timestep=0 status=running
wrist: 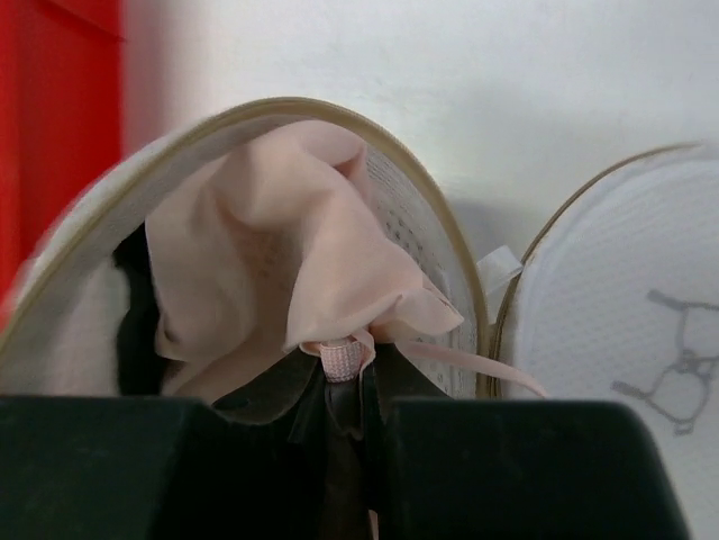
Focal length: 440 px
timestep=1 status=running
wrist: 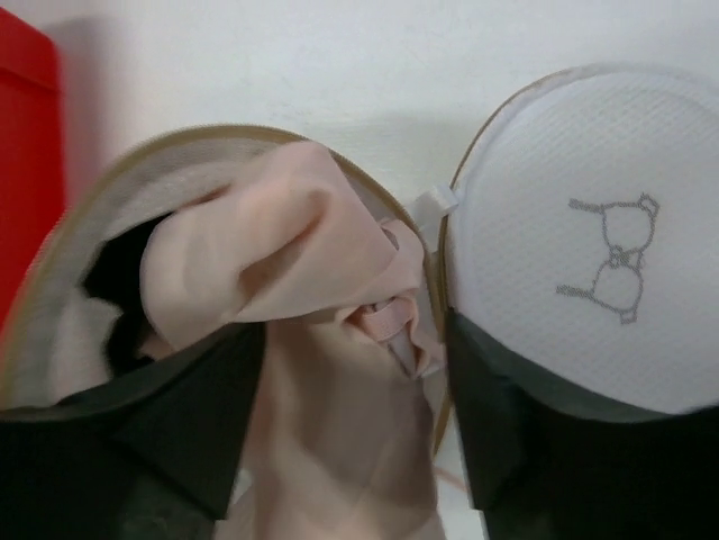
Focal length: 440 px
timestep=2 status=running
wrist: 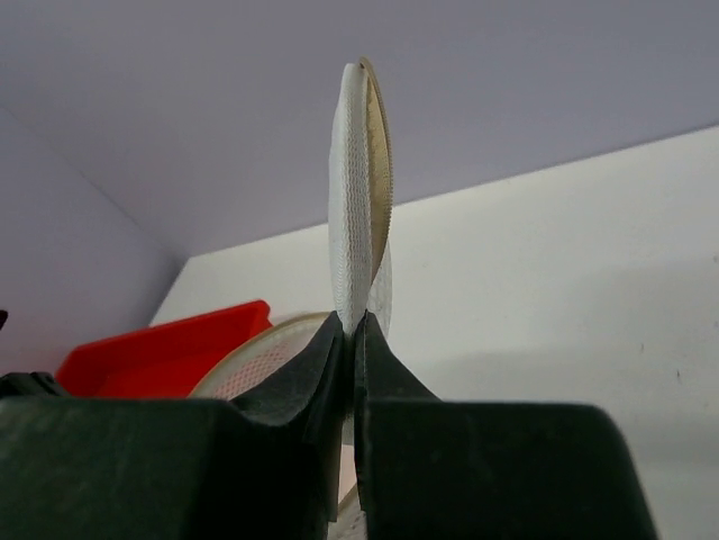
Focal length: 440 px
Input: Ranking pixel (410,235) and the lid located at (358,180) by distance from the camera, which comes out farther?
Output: pixel (410,235)
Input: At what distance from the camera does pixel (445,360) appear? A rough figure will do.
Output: 492mm
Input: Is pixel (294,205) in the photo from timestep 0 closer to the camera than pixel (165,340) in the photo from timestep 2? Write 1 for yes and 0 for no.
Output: 1
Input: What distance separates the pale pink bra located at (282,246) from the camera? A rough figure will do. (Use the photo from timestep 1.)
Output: 113mm
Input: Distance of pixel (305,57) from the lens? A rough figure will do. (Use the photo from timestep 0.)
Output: 234mm
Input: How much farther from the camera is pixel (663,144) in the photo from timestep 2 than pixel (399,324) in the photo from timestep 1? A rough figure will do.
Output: 430mm
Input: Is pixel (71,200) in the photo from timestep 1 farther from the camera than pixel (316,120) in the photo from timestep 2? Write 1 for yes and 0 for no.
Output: 0
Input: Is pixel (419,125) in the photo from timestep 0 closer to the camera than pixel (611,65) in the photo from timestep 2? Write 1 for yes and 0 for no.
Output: 1
